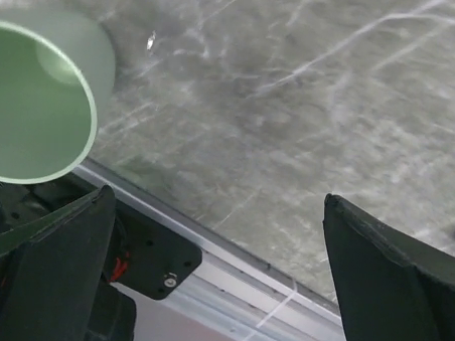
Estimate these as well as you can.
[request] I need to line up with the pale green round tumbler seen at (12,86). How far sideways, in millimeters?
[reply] left by 127 millimeters
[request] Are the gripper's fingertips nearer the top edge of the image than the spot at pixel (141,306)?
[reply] yes
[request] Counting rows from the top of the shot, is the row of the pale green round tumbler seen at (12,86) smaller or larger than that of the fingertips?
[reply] smaller
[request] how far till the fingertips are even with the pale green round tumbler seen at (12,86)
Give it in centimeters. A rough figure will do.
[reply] 10 centimeters
